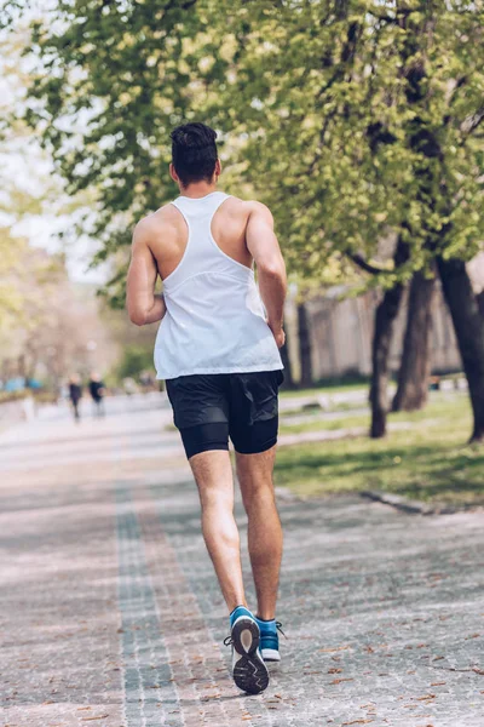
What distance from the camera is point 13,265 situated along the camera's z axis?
3553 cm

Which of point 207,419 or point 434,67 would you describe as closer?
point 207,419

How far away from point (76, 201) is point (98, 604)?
18.8 metres

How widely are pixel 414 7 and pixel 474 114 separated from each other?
97cm

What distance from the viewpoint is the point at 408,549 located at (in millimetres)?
8648

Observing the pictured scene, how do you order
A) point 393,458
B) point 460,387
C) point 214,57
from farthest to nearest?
point 460,387 > point 393,458 > point 214,57

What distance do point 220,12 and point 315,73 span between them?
955mm

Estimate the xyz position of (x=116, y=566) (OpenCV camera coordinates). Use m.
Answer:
(-0.88, 1.42, 9.35)

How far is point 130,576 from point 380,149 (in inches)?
178

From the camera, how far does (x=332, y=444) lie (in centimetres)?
2064

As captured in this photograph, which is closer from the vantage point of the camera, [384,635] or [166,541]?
[384,635]

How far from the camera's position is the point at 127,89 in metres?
13.8

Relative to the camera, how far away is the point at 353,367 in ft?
217

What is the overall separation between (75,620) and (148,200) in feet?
29.4

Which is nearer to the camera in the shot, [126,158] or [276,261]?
[276,261]

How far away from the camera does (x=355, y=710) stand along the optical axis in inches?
171

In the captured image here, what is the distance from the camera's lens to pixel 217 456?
486 cm

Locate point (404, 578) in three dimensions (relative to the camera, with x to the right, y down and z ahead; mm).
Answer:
(898, 1186, 7379)

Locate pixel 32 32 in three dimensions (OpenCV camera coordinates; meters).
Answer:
(-2.16, -3.41, 13.77)

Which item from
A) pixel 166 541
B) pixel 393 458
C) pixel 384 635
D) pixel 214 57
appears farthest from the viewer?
pixel 393 458

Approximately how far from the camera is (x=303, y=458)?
728 inches

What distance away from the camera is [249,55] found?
13242 millimetres

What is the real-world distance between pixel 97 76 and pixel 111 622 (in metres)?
7.69
